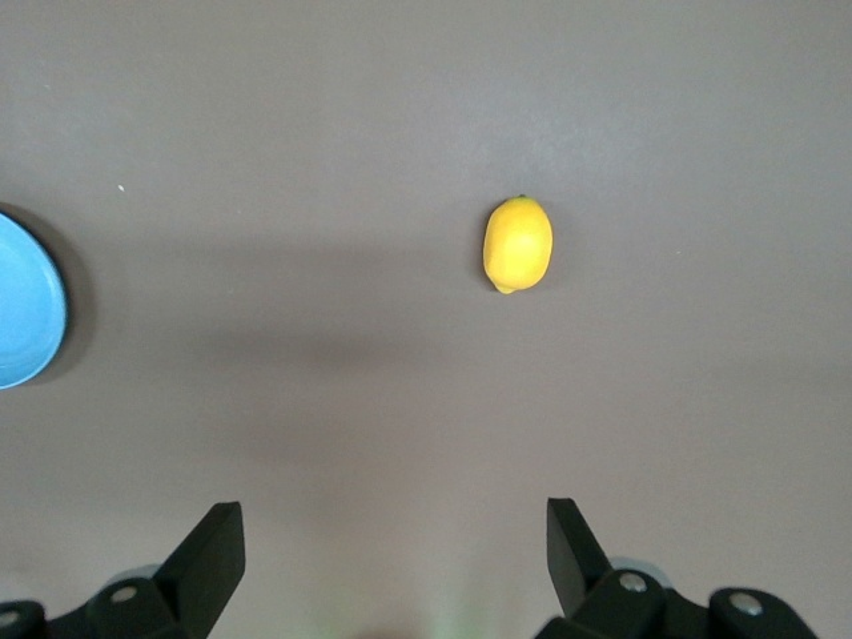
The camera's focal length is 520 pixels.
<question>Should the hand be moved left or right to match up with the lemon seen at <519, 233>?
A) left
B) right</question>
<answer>B</answer>
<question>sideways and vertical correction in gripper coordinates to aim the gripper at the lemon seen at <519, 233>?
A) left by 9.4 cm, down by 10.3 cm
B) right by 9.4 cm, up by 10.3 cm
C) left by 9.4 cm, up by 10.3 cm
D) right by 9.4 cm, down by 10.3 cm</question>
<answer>B</answer>
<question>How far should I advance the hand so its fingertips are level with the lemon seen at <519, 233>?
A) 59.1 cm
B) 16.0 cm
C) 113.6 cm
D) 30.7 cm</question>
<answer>D</answer>
